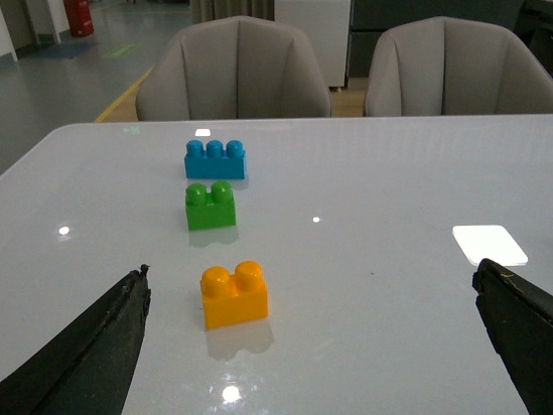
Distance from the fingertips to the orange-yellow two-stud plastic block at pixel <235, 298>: 29.9cm.
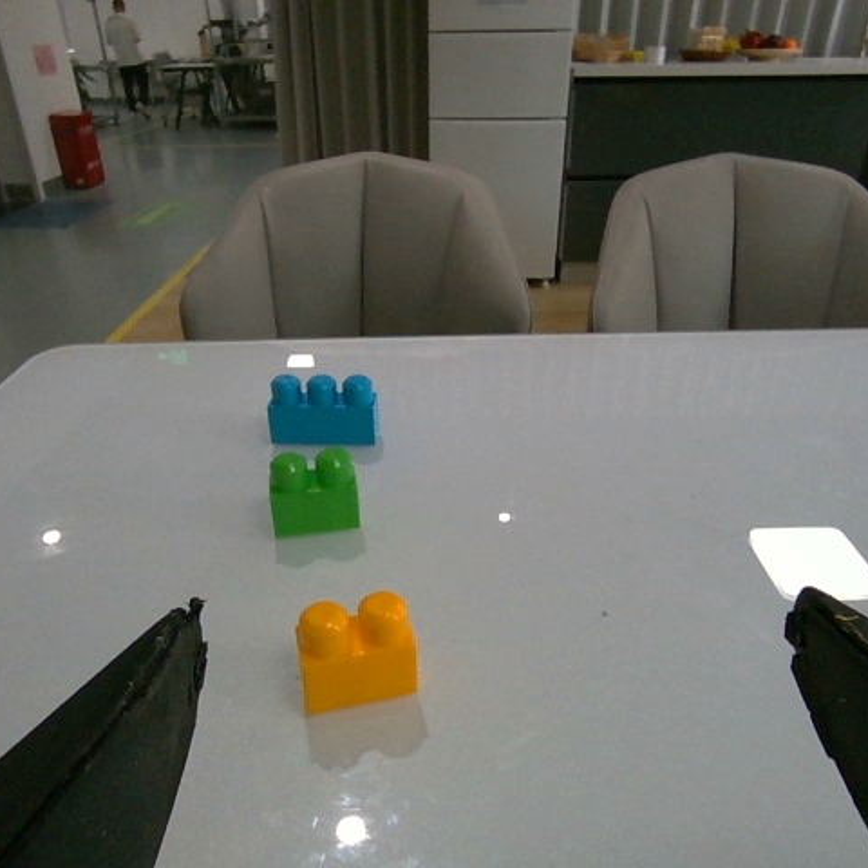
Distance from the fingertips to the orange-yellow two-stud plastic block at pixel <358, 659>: 29.8cm.
